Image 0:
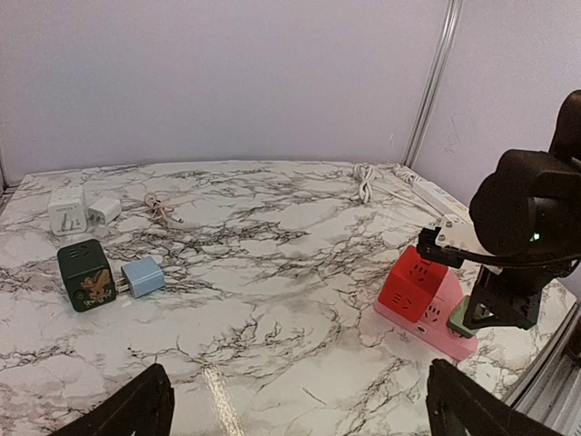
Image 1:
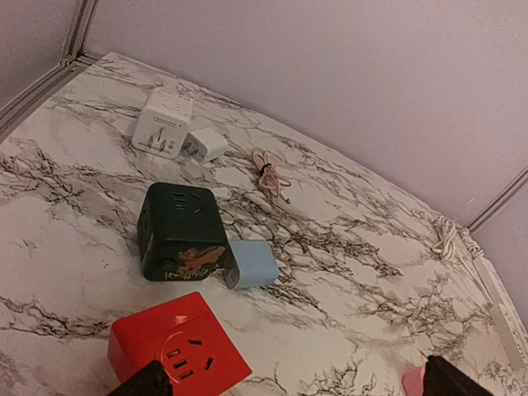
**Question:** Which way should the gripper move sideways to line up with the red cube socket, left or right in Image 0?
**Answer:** right

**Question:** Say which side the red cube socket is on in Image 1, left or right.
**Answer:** left

